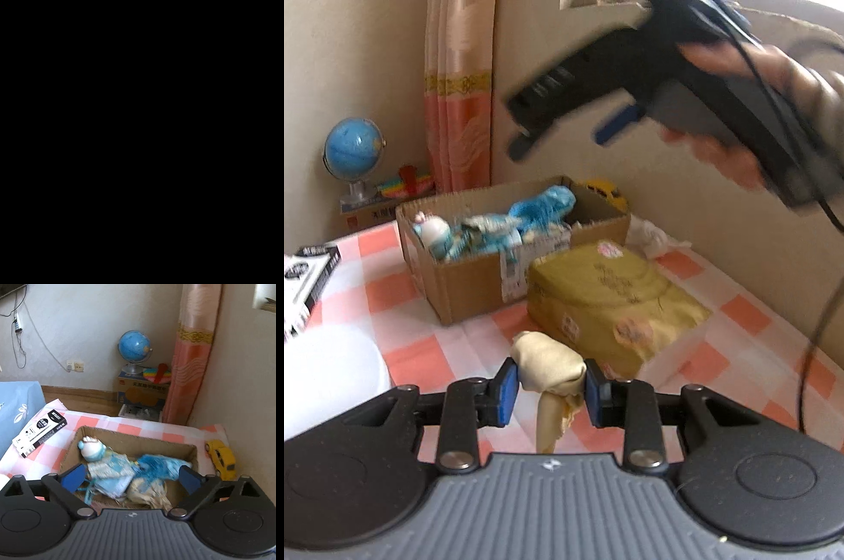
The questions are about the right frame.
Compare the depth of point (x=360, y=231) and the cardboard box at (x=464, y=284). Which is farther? point (x=360, y=231)
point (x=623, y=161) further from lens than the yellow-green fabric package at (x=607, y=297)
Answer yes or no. yes
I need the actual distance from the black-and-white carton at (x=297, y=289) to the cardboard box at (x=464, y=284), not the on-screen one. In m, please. 0.209 m
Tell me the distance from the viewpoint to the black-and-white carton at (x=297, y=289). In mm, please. 261 mm
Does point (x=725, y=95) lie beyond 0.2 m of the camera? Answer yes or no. no
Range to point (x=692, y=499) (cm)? 4.5 cm
